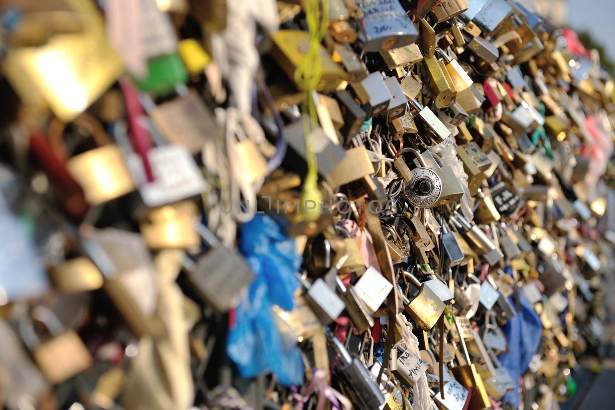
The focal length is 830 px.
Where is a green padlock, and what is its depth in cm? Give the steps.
Position in the image: (163, 75)
Endpoints: (140, 89), (183, 62)
Size in pixels = sqrt((183 - 140)**2 + (89 - 62)**2) = 51 px
Real size ~ 4.0 cm
Distance = focal length * real size / size in pixels = 830 * 4.0 / 51 = 65.1 cm
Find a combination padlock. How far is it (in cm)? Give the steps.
Position in the image: (422, 184)
Endpoints: (412, 148), (429, 207)
Size in pixels = sqrt((429 - 412)**2 + (207 - 148)**2) = 61 px
Real size ~ 7.6 cm
Distance = focal length * real size / size in pixels = 830 * 7.6 / 61 = 103.4 cm
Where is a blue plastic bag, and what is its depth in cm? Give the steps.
Position in the image: (260, 300)
Endpoints: (265, 372), (266, 215)
Size in pixels = sqrt((266 - 265)**2 + (372 - 215)**2) = 157 px
Real size ~ 14.5 cm
Distance = focal length * real size / size in pixels = 830 * 14.5 / 157 = 76.7 cm
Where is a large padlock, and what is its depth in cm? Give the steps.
Position in the image: (95, 163)
Endpoints: (60, 122), (120, 196)
Size in pixels = sqrt((120 - 60)**2 + (196 - 122)**2) = 95 px
Real size ~ 7.3 cm
Distance = focal length * real size / size in pixels = 830 * 7.3 / 95 = 63.8 cm
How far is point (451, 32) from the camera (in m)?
1.144
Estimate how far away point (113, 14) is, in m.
0.630
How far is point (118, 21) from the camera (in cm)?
63.2
